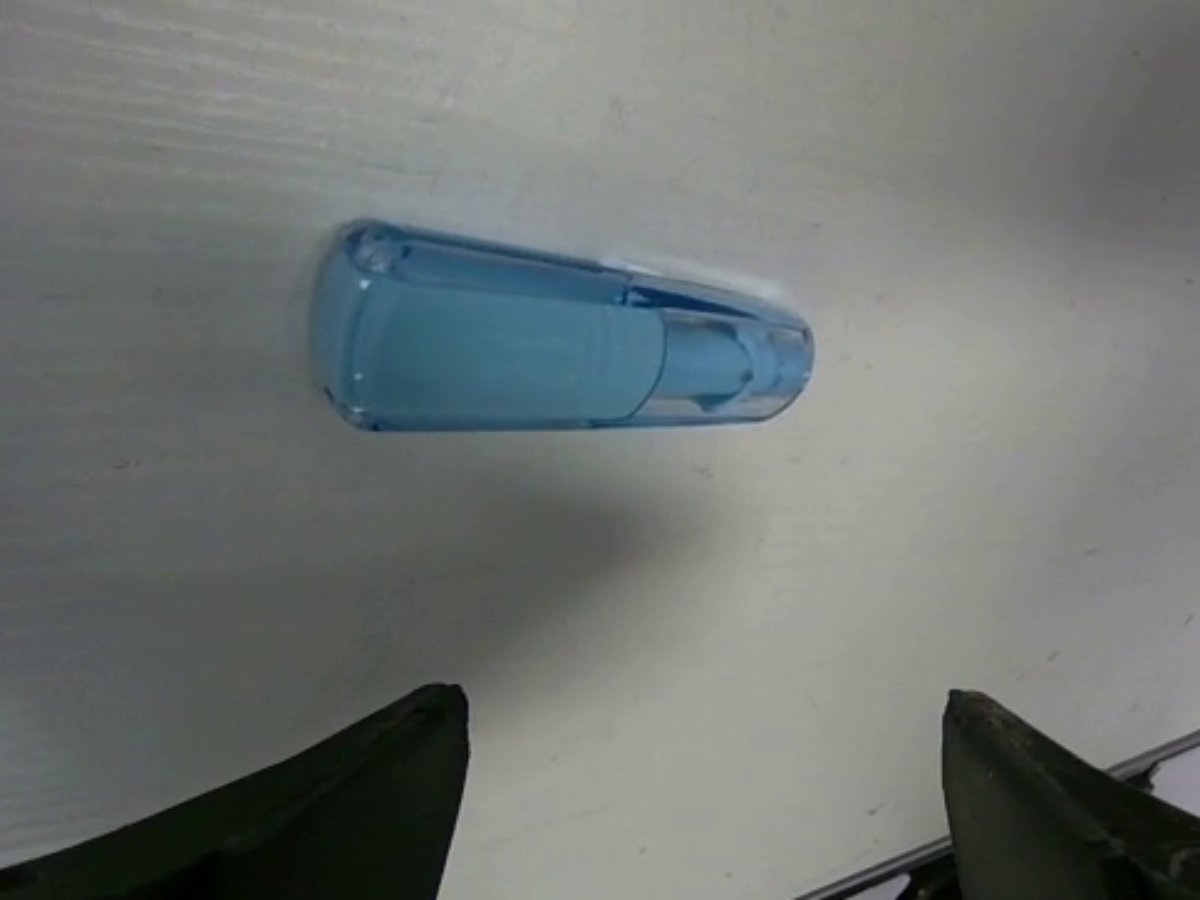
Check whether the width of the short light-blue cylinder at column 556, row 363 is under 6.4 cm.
Yes
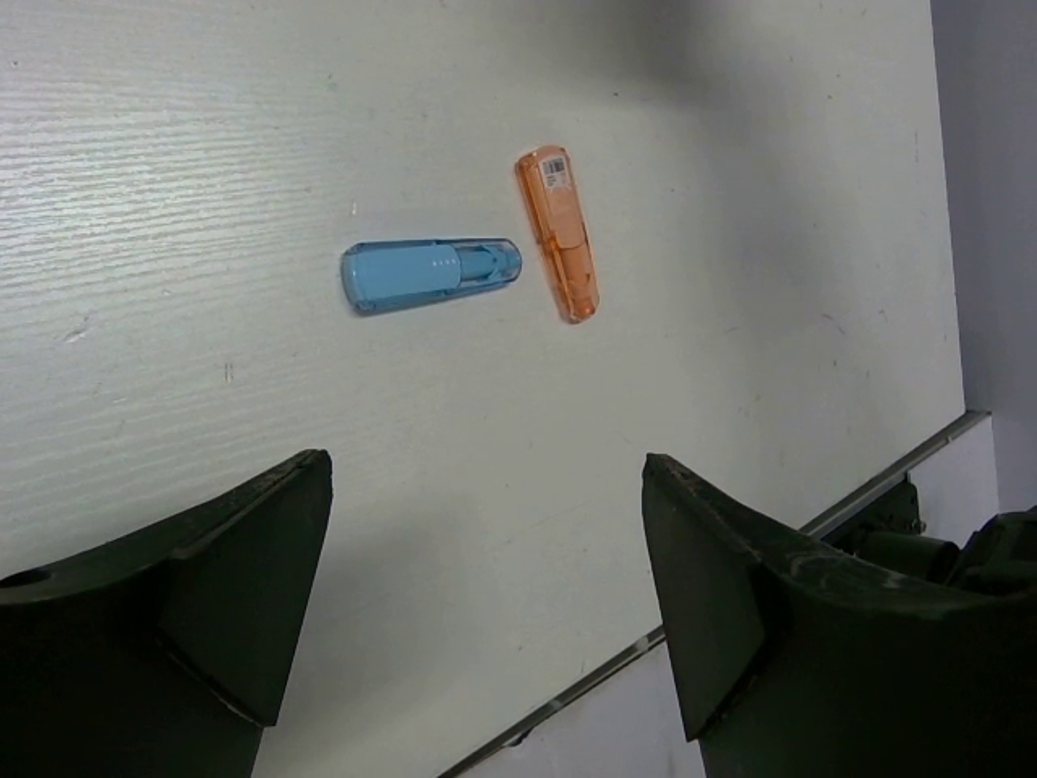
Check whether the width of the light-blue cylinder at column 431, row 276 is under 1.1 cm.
No
